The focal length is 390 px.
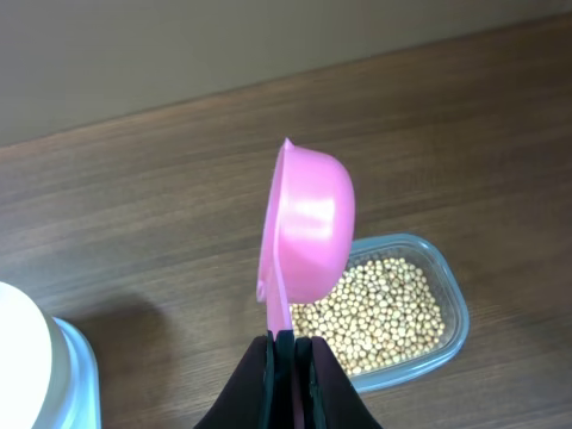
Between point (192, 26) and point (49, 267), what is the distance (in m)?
0.320

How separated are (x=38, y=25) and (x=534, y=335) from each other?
1.954 feet

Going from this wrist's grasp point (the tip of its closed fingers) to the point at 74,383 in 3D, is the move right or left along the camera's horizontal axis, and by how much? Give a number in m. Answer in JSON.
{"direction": "left", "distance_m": 0.191}

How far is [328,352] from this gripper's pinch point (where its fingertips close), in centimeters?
1.6

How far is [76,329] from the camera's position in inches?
15.70

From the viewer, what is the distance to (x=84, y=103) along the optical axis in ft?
1.630

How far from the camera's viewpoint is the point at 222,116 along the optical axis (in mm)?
521

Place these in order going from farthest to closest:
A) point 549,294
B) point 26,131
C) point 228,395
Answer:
point 26,131 > point 549,294 > point 228,395

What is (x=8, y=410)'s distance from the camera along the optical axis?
0.334 metres

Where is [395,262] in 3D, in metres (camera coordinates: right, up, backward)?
(0.107, -0.047, -0.377)

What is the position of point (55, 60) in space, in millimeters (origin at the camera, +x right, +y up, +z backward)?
(-261, 175, -436)

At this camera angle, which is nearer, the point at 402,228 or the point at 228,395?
the point at 228,395

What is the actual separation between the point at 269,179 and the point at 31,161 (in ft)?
1.037

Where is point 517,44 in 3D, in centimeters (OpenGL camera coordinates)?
(33.7, 24.7, -55.3)

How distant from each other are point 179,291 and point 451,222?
1.024ft

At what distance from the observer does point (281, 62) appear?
0.525 meters

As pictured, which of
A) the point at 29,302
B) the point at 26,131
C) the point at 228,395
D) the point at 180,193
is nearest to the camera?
the point at 228,395

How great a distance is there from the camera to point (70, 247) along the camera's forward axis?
44.8cm

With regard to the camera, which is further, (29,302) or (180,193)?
(180,193)

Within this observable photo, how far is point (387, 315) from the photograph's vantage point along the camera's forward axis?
0.348m

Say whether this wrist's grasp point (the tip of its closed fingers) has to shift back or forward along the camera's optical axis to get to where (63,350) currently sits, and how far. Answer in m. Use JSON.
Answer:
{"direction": "forward", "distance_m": 0.230}

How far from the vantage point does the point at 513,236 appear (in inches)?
16.75

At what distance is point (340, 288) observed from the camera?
1.192ft

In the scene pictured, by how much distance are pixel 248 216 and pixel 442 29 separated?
0.390m

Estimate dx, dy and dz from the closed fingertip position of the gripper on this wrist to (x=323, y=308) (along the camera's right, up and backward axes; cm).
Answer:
(3.4, -5.1, -26.1)

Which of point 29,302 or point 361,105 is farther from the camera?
point 361,105

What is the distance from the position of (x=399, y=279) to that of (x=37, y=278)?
0.393m
